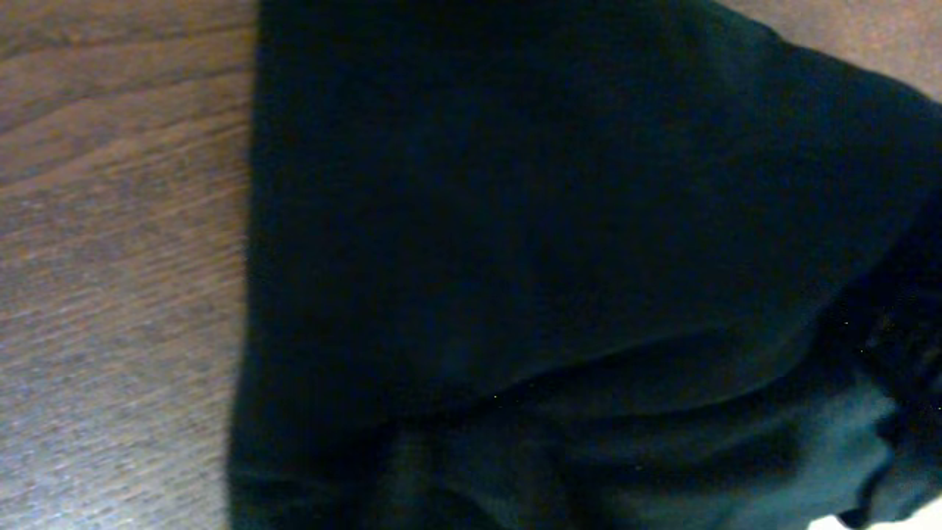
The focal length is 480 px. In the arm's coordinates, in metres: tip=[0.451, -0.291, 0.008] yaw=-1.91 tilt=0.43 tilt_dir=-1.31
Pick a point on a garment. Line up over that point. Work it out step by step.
Garment: pixel (593, 193)
Where the gripper would land: (446, 404)
Offset right in the image: about 0.038 m
Offset up in the image: about 0.046 m
Image right, in the arm's axes = (cos(yaw), sin(yaw)) = (cos(-1.91), sin(-1.91)) = (-0.333, -0.943)
Image up, in the arm's axes = (-sin(yaw), cos(yaw)) = (0.943, -0.333)
Move = offset right * image right + offset up * image up = 0.038 * (-0.333, -0.943) + 0.046 * (0.943, -0.333) = (0.031, -0.051) m
Target = tip + move = (0.451, -0.291) + (0.031, -0.051) = (0.482, -0.342) m
Length of the move = sqrt(0.031^2 + (-0.051)^2) = 0.060 m
Lined up before the move (within 0.02 m)? 0.060 >= 0.02, so no
